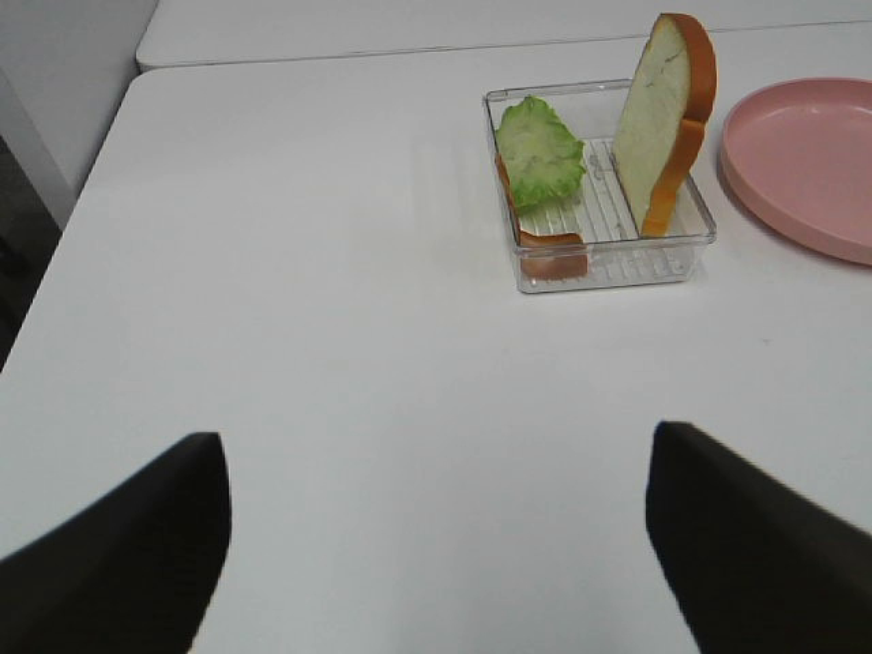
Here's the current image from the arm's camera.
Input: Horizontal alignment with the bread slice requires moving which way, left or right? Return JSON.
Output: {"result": "right"}
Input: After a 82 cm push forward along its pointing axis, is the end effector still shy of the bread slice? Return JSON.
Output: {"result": false}
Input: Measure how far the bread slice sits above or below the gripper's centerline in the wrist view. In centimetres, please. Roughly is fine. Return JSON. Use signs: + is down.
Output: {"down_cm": -4}
